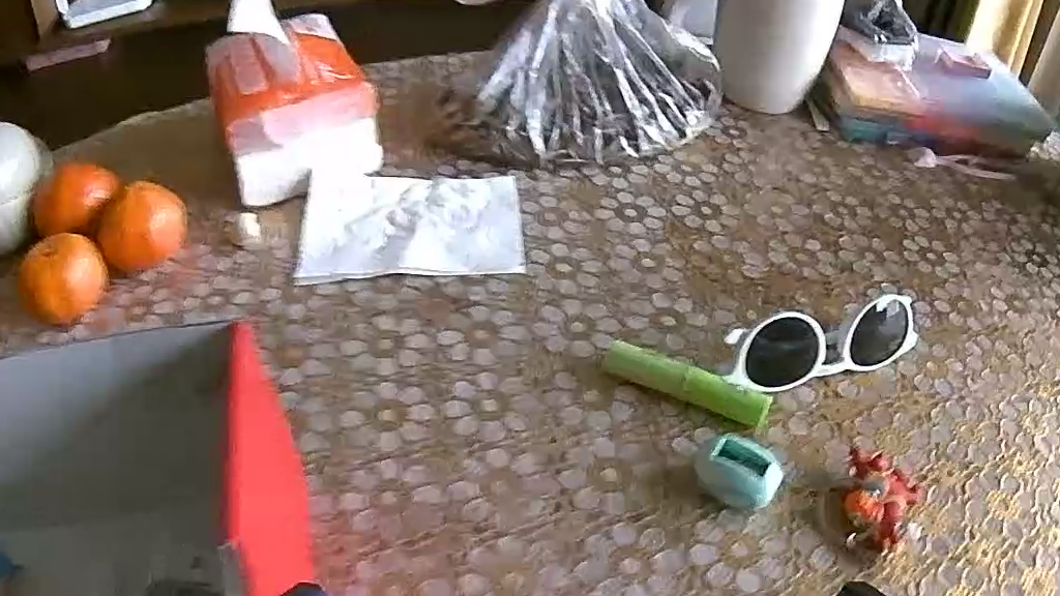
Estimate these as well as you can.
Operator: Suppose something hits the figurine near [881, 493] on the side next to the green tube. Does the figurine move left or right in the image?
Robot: right
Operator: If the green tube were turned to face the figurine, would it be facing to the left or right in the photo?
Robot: right
